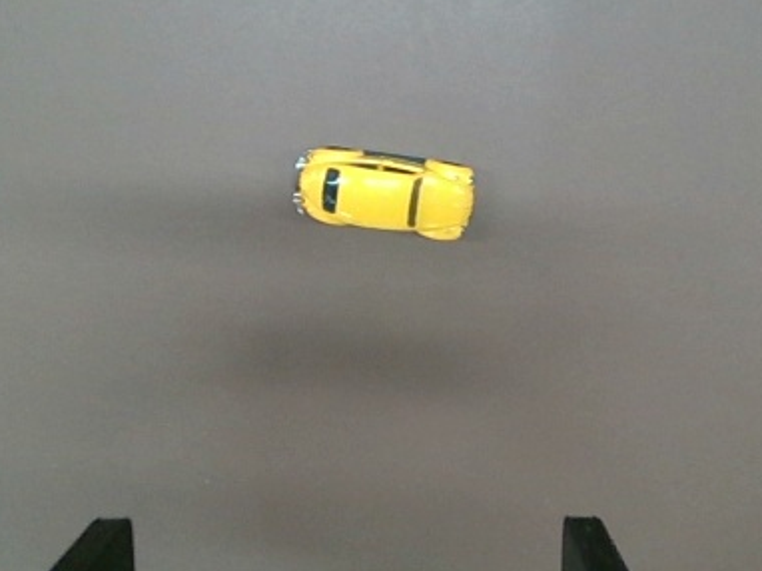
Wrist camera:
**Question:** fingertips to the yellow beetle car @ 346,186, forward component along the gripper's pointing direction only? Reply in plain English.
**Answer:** Along where the gripper points, the separation between its tips and the yellow beetle car @ 346,186 is 29.7cm.

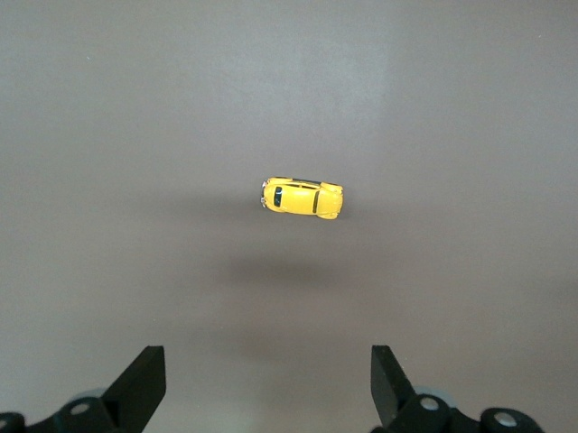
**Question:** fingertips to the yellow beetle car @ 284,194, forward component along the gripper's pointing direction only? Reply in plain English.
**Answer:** Along where the gripper points, the separation between its tips and the yellow beetle car @ 284,194 is 29.5cm.

